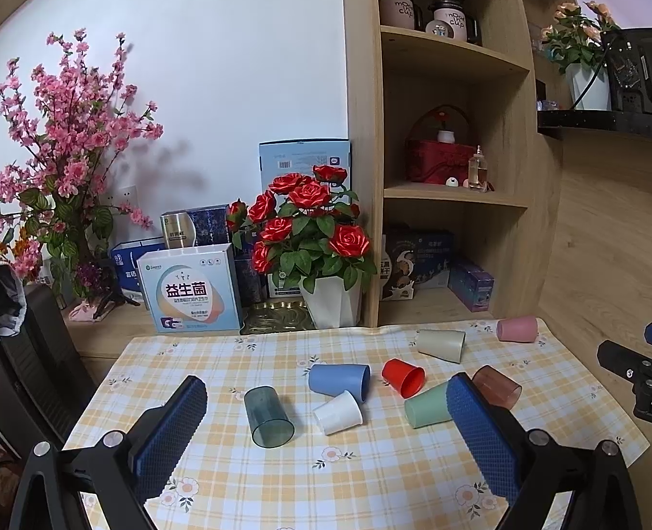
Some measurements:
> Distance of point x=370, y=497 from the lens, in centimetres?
32.8 centimetres.
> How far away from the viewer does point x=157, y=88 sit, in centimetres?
79.4 centimetres.
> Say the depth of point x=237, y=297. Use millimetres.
803 millimetres.
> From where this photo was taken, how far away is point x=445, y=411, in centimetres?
43.2 centimetres.
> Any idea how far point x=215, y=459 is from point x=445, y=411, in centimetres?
39.7 centimetres.
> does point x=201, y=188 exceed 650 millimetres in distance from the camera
Yes.
